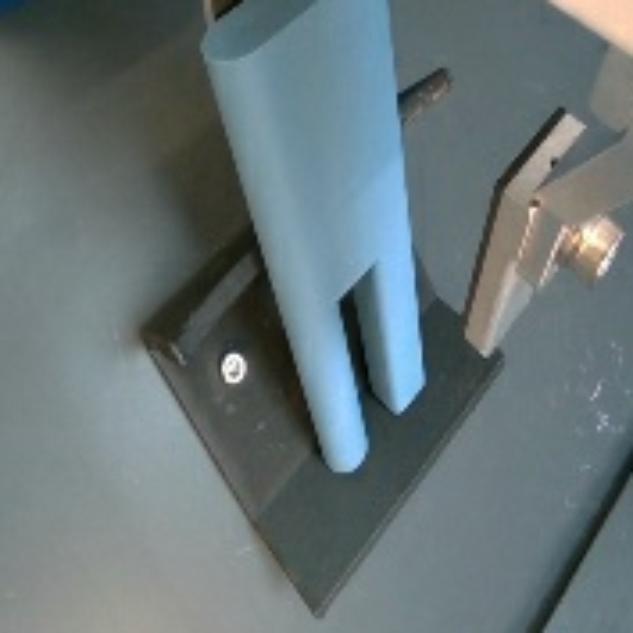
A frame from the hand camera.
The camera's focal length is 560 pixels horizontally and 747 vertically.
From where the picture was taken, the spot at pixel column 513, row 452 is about 0.306 m away.
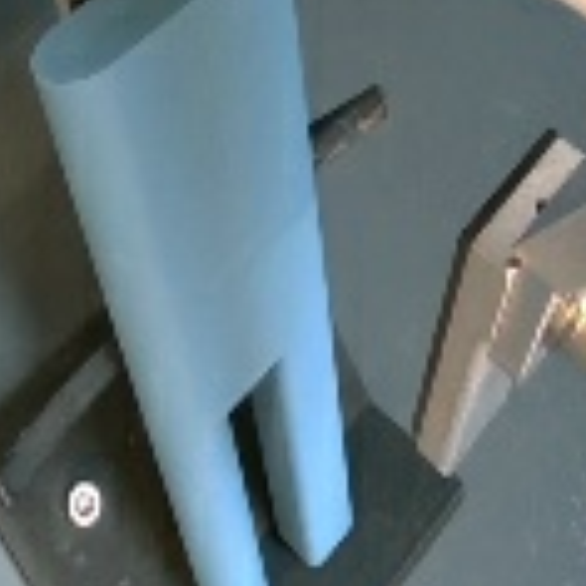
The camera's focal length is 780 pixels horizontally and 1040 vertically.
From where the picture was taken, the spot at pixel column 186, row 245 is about 0.157 m away.
